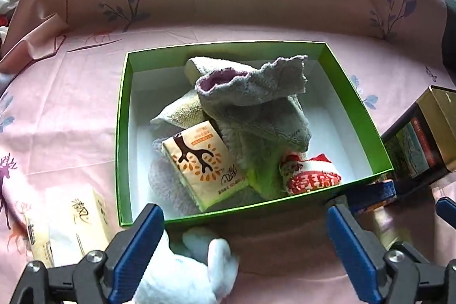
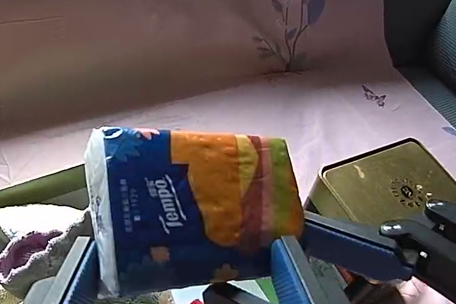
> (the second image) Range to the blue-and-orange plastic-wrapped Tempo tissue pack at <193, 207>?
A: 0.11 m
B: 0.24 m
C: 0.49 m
A
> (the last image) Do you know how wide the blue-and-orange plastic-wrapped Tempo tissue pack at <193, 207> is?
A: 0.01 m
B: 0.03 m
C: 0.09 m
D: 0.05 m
D
